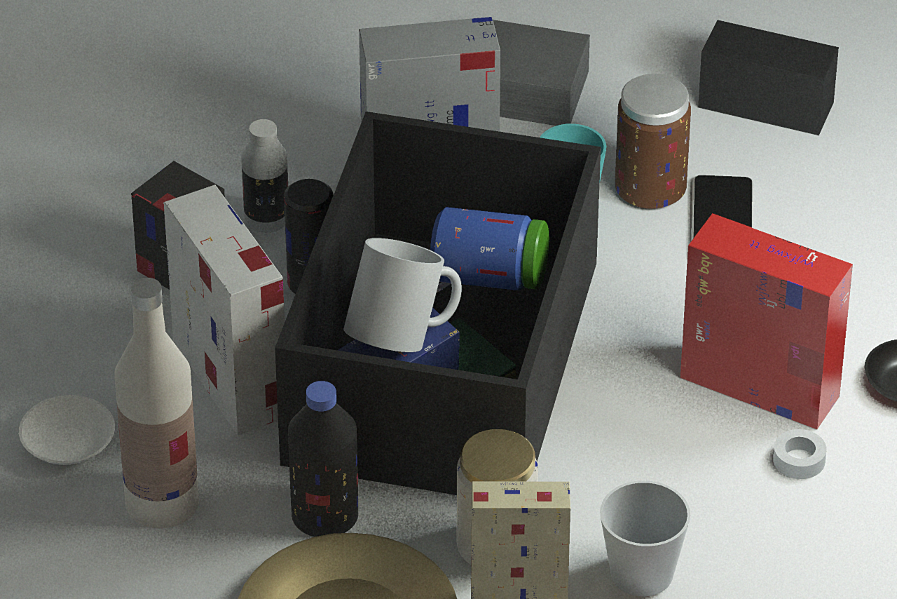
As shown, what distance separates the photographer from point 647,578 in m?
3.761

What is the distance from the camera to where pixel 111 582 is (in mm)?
3801

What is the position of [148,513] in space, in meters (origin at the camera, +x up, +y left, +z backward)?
(-0.219, 0.307, -3.843)

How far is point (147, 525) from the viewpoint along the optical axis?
3.855 metres

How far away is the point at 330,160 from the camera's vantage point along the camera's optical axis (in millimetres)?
4275

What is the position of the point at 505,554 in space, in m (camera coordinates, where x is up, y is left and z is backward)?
(-0.249, -0.056, -3.678)

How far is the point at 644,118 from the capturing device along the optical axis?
4.124m

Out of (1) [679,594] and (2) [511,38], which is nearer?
(1) [679,594]

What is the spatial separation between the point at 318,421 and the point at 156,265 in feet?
1.407

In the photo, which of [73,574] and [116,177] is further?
[116,177]

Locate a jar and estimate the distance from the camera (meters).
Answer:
(652, 141), 4.139 meters

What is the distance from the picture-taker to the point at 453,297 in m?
3.904

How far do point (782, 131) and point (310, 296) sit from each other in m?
0.702

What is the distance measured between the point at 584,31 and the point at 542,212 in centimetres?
41.4

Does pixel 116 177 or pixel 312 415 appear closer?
pixel 312 415

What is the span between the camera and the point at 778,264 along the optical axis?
12.676 ft

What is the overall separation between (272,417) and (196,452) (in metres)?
0.089

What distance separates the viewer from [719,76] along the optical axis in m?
4.300

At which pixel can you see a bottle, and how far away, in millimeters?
[323,464], 3773 millimeters
